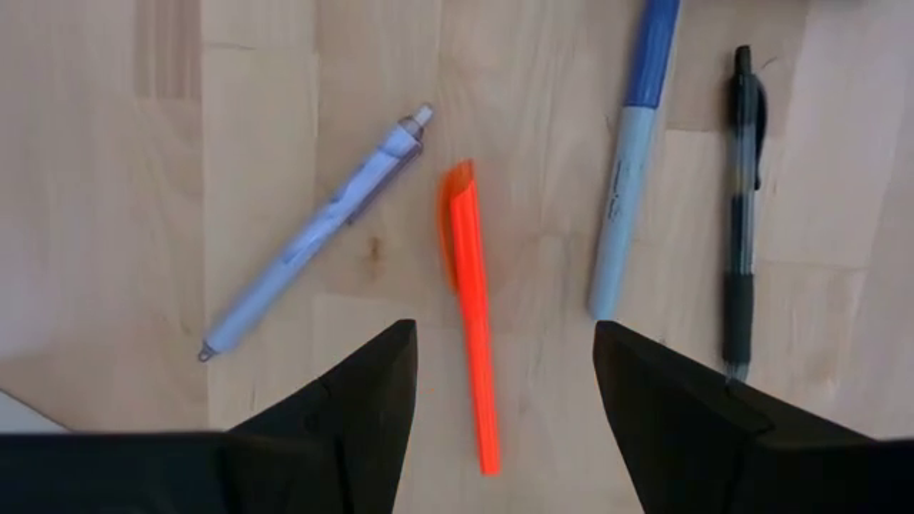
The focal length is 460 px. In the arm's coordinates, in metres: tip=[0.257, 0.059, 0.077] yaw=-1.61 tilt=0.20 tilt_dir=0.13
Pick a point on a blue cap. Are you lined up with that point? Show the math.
Blue cap: at (653, 57)
Spot straight below the gripper: (491, 269)
Gap right in the image ≈ 0.061 m
Gap up in the image ≈ 0.084 m
Image right, in the arm's axes = (cos(yaw), sin(yaw)) = (cos(-1.61), sin(-1.61)) = (-0.039, -0.999)
Image up, in the arm's axes = (-sin(yaw), cos(yaw)) = (0.999, -0.039)
Move = gap right * image right + gap up * image up = 0.061 * (-0.039, -0.999) + 0.084 * (0.999, -0.039) = (0.082, -0.064) m
Target = tip + move = (0.257, 0.059) + (0.082, -0.064) = (0.339, -0.005) m
Distance to move = sqrt(0.082^2 + (-0.064)^2) = 0.104 m
Lined up (within 0.02 m)? 0.104 >= 0.02, so no
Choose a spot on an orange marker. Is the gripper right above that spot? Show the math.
Orange marker: at (470, 329)
Spot straight below the gripper: (491, 269)
Gap right in the image ≈ -0.008 m
Gap up in the image ≈ -0.025 m
Image right, in the arm's axes = (cos(yaw), sin(yaw)) = (cos(-1.61), sin(-1.61)) = (-0.039, -0.999)
Image up, in the arm's axes = (-sin(yaw), cos(yaw)) = (0.999, -0.039)
Move = gap right * image right + gap up * image up = -0.008 * (-0.039, -0.999) + (-0.025) * (0.999, -0.039) = (-0.025, 0.009) m
Target = tip + move = (0.257, 0.059) + (-0.025, 0.009) = (0.232, 0.068) m
Distance to move = sqrt((-0.025)^2 + 0.009^2) = 0.027 m
Lined up (within 0.02 m)? 0.027 >= 0.02, so no
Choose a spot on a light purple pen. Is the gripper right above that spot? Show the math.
Light purple pen: at (316, 236)
Spot straight below the gripper: (491, 269)
Gap right in the image ≈ -0.072 m
Gap up in the image ≈ 0.014 m
Image right, in the arm's axes = (cos(yaw), sin(yaw)) = (cos(-1.61), sin(-1.61)) = (-0.039, -0.999)
Image up, in the arm's axes = (-sin(yaw), cos(yaw)) = (0.999, -0.039)
Move = gap right * image right + gap up * image up = -0.072 * (-0.039, -0.999) + 0.014 * (0.999, -0.039) = (0.017, 0.071) m
Target = tip + move = (0.257, 0.059) + (0.017, 0.071) = (0.274, 0.130) m
Distance to move = sqrt(0.017^2 + 0.071^2) = 0.073 m
Lined up (within 0.02 m)? 0.073 >= 0.02, so no
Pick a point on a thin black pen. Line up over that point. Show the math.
Thin black pen: at (739, 202)
Spot straight below the gripper: (491, 269)
Gap right in the image ≈ 0.102 m
Gap up in the image ≈ 0.030 m
Image right, in the arm's axes = (cos(yaw), sin(yaw)) = (cos(-1.61), sin(-1.61)) = (-0.039, -0.999)
Image up, in the arm's axes = (-sin(yaw), cos(yaw)) = (0.999, -0.039)
Move = gap right * image right + gap up * image up = 0.102 * (-0.039, -0.999) + 0.030 * (0.999, -0.039) = (0.026, -0.103) m
Target = tip + move = (0.257, 0.059) + (0.026, -0.103) = (0.283, -0.044) m
Distance to move = sqrt(0.026^2 + (-0.103)^2) = 0.106 m
Lined up already (within 0.02 m)? 0.106 >= 0.02, so no
